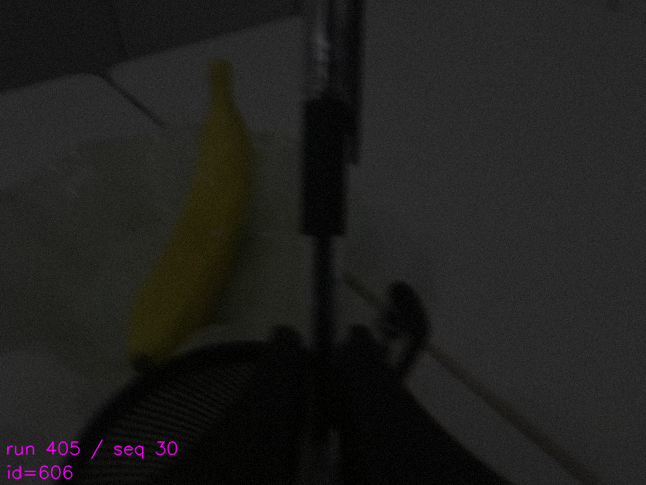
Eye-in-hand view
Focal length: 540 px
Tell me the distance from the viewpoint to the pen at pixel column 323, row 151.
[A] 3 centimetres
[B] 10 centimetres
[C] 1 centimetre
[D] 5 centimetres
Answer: [B] 10 centimetres
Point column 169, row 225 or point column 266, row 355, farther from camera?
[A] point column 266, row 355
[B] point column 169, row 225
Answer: [B] point column 169, row 225
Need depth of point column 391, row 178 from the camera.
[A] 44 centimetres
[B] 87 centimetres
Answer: [A] 44 centimetres
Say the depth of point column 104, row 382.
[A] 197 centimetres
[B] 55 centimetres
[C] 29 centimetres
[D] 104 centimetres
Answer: [C] 29 centimetres
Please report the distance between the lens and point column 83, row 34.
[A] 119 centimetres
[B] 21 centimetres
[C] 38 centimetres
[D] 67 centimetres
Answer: [A] 119 centimetres
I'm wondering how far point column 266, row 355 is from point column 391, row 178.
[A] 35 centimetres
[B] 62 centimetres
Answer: [A] 35 centimetres
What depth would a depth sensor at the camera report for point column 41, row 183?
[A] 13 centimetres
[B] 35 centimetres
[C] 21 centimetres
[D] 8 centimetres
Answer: [B] 35 centimetres
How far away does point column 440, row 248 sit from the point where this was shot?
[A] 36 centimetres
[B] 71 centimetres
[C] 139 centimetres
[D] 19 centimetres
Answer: [A] 36 centimetres
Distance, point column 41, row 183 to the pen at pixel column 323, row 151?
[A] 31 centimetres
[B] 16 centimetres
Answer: [A] 31 centimetres
